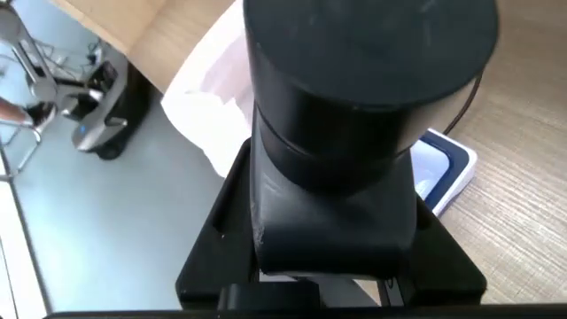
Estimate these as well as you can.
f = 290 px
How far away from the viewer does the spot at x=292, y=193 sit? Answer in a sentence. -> Along the camera's viewing axis, the spot at x=292, y=193 is 2.8 in out.
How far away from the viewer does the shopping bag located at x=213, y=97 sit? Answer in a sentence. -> Along the camera's viewing axis, the shopping bag located at x=213, y=97 is 16.7 in out.
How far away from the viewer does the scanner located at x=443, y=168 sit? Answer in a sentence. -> Along the camera's viewing axis, the scanner located at x=443, y=168 is 10.6 in out.
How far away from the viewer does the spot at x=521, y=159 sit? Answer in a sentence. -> Along the camera's viewing axis, the spot at x=521, y=159 is 11.7 in out.
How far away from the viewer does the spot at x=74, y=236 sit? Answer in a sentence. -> Along the camera's viewing axis, the spot at x=74, y=236 is 63.8 in out.
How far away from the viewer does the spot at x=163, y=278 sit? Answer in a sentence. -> Along the camera's viewing axis, the spot at x=163, y=278 is 49.3 in out.
